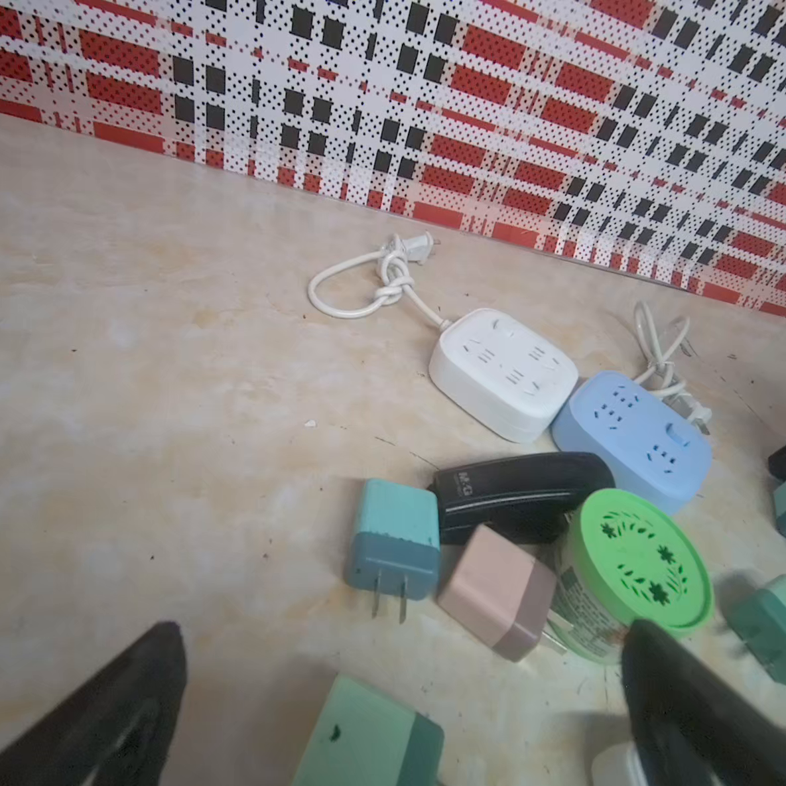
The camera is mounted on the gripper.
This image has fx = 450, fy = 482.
- TCP line-up move for the light green plug seen at x=361, y=747: 0.01 meters to the left, then 0.08 meters down
